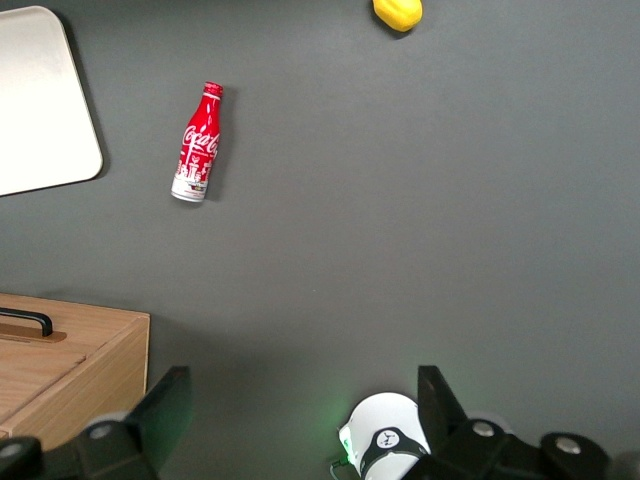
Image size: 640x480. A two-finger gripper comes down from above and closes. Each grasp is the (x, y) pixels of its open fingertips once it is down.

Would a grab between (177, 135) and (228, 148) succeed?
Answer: Yes

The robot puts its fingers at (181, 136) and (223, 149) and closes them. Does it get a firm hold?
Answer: Yes

